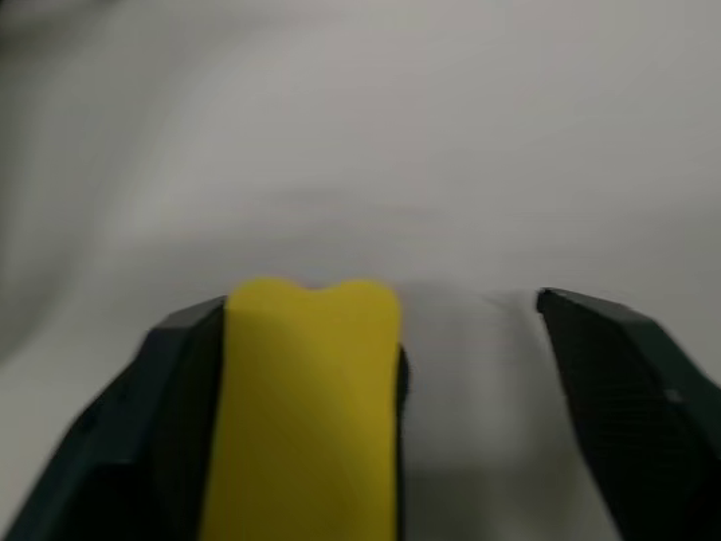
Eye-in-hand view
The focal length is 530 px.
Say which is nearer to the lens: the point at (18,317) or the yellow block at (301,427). The yellow block at (301,427)
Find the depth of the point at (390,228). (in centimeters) Approx. 12.2 centimeters
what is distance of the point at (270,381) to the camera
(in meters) Approx. 0.090 meters
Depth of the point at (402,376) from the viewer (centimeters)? Approx. 10.4 centimeters
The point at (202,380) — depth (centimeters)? Approx. 7.9 centimeters
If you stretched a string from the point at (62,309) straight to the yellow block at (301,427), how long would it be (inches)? Approx. 2.6 inches
